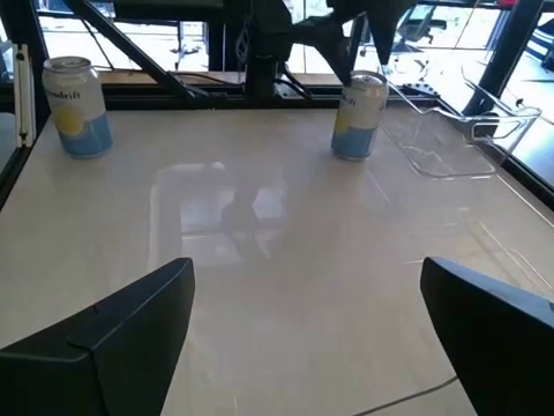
(1) how long is the thing, the can seen at (70, 81)
Report lengths in m. Number only.
Solution: 0.13
(2) Find the distance between the can seen at (70, 81) and the camera. Report lengths in m. Number only.
Solution: 0.46
